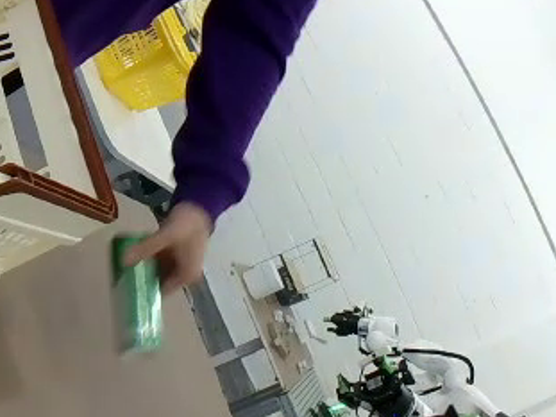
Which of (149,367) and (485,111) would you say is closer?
(149,367)

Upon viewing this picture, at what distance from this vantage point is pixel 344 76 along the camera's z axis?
4.674 meters

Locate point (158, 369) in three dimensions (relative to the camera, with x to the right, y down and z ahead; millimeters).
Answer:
(-187, 252, 985)

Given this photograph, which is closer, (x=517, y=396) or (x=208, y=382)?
(x=208, y=382)

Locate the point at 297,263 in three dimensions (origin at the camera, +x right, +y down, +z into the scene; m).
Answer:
(0.103, 0.283, 3.329)

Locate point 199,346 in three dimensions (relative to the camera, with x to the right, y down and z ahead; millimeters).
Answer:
(-152, 266, 1233)

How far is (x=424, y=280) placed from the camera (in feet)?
14.470

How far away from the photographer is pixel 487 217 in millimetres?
4366

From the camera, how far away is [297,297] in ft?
10.357

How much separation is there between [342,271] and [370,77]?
4.618 ft

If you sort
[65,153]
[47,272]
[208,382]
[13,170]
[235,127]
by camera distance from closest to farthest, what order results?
1. [13,170]
2. [65,153]
3. [47,272]
4. [235,127]
5. [208,382]

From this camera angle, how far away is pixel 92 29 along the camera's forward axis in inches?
32.89

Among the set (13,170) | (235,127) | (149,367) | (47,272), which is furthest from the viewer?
(149,367)

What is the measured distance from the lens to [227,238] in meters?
4.751

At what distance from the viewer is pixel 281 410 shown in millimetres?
2664

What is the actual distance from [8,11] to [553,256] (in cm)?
429.8

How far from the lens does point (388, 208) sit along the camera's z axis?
4.518 metres

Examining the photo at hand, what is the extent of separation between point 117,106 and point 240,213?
3.295 meters

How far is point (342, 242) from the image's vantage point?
179.50 inches

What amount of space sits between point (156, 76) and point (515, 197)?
135.80 inches

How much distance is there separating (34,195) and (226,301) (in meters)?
4.308

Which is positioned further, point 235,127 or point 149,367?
point 149,367

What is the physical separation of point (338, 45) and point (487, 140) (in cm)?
127.4
